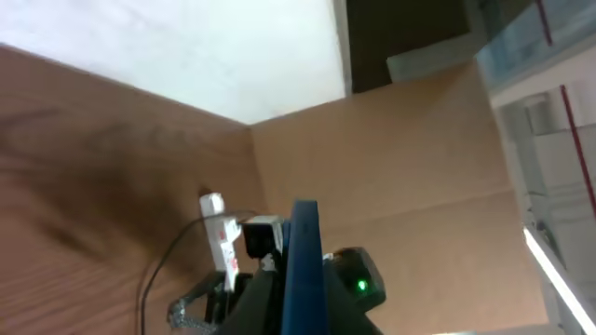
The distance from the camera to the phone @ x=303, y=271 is 7.1 cm.
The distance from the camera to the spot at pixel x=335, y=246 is 101.4 cm.
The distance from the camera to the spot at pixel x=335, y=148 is 101.2 cm.
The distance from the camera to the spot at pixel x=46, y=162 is 34.4 cm.
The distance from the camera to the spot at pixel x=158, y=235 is 49.9 cm.
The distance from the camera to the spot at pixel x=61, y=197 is 35.3 cm.
